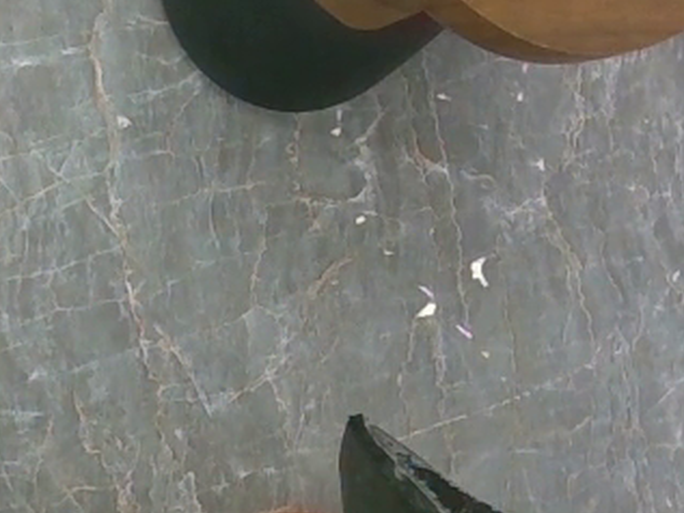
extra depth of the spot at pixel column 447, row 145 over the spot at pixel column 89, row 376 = 6 centimeters
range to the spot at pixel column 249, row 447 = 32 centimeters
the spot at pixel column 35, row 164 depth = 28 centimeters
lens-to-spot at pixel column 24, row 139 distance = 28 centimeters
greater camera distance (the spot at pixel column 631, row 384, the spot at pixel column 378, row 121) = The spot at pixel column 631, row 384
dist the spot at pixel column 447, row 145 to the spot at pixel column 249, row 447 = 13 centimeters
